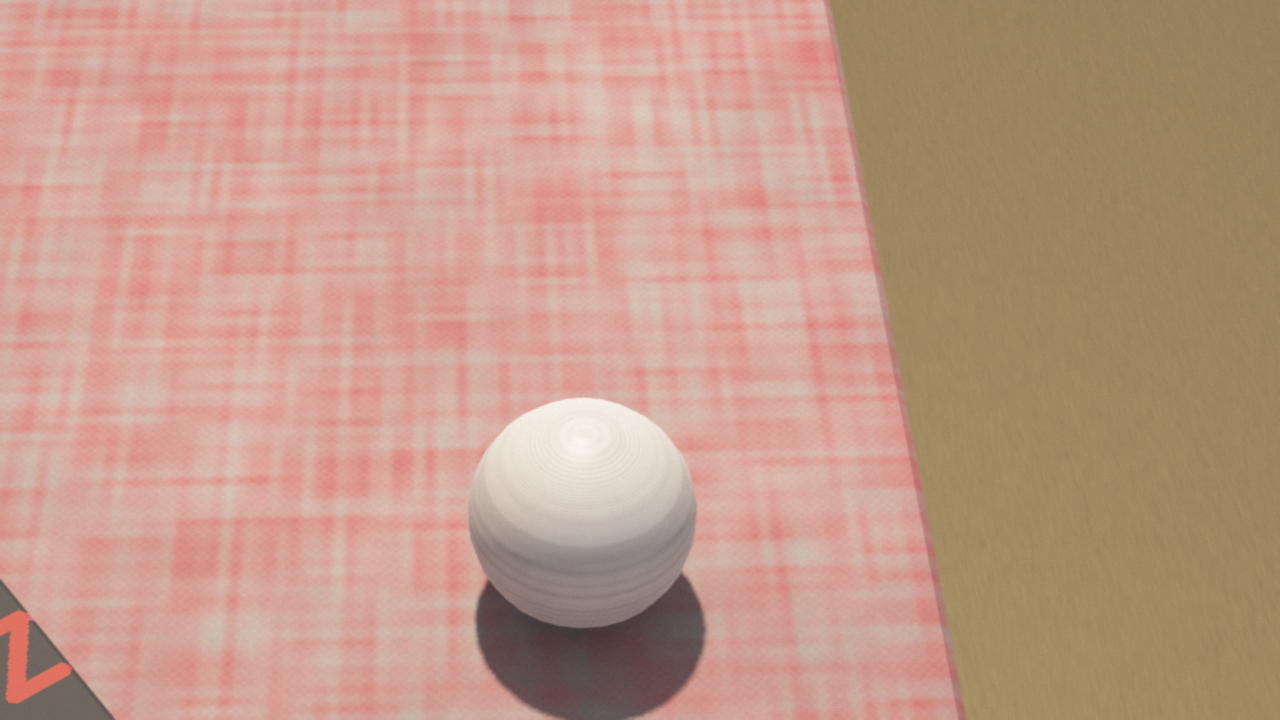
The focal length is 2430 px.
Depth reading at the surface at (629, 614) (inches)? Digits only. 17.6
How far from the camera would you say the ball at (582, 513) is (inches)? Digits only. 17.0
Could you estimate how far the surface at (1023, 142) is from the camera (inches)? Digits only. 61.2
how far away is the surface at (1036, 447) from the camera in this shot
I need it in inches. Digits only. 53.7
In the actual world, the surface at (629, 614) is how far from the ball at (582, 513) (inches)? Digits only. 1.0
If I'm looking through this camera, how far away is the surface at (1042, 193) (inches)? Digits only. 59.8
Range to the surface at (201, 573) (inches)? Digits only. 18.4
